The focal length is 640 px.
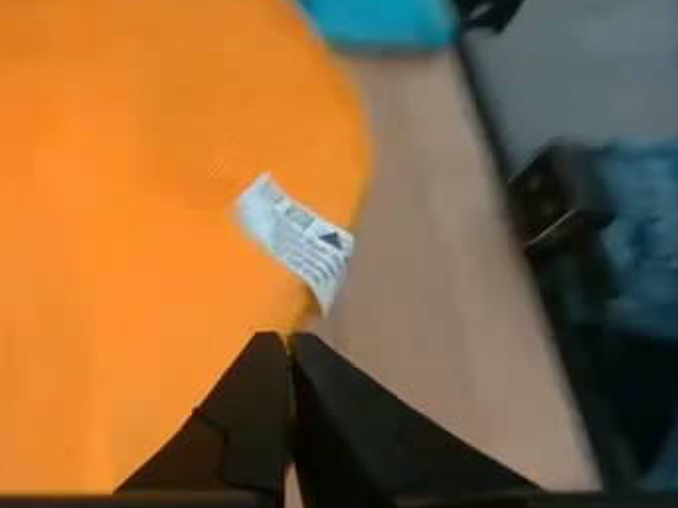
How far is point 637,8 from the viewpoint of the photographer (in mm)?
2049

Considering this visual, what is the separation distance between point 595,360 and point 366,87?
0.670 feet

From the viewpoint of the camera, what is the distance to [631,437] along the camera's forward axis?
1.101 ft

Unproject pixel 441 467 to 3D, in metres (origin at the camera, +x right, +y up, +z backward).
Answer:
(0.010, -0.021, -0.065)

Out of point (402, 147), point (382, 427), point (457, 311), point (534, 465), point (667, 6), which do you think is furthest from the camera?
point (667, 6)

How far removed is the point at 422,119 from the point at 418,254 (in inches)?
4.02

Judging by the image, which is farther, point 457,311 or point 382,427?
point 457,311

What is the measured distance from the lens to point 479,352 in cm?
33.2

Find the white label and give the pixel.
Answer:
[297, 244]

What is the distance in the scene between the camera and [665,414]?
1.143 feet

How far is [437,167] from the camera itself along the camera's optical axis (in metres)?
0.394

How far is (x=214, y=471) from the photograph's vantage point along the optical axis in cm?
6.1

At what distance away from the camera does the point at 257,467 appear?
6.2cm

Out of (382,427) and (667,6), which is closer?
(382,427)

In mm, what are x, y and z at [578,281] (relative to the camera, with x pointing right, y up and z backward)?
(118, -14, -346)

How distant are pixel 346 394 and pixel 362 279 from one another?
24.9 cm

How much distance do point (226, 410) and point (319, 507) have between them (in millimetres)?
21

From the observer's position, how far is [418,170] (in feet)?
1.270
